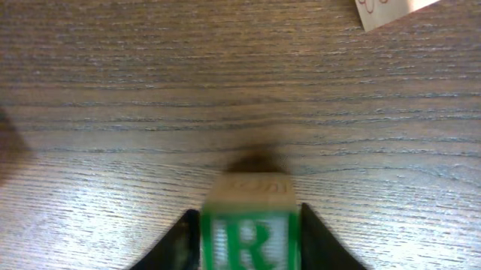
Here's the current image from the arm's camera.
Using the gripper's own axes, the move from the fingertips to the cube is 0.004 m to the right, 0.015 m up and 0.013 m back.
